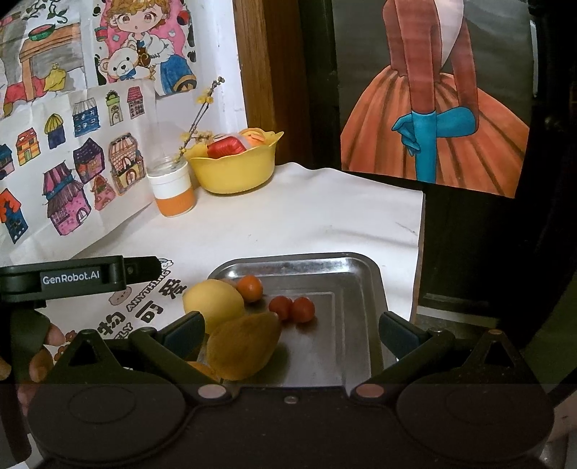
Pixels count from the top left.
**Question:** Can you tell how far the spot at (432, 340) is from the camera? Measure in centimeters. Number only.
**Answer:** 8

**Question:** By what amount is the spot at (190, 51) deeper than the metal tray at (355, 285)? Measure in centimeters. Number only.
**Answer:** 17

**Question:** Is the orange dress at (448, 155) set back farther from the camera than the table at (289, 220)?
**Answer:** Yep

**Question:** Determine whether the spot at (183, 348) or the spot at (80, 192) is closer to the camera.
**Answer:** spot at (183, 348)

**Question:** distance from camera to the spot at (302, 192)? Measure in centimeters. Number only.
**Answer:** 53

